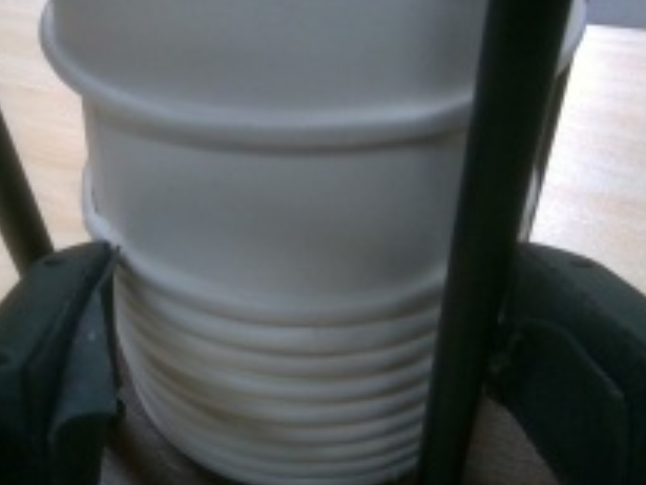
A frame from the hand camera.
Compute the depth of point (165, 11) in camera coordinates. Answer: 64 millimetres.
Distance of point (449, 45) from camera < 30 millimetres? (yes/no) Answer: No.
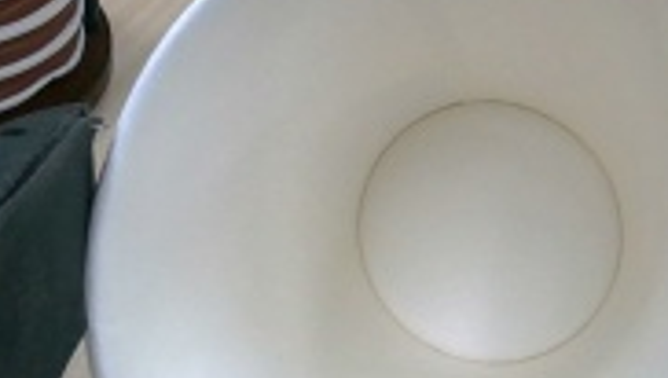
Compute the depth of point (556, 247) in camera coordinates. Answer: 109 millimetres.
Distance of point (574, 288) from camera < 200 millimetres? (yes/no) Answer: Yes.
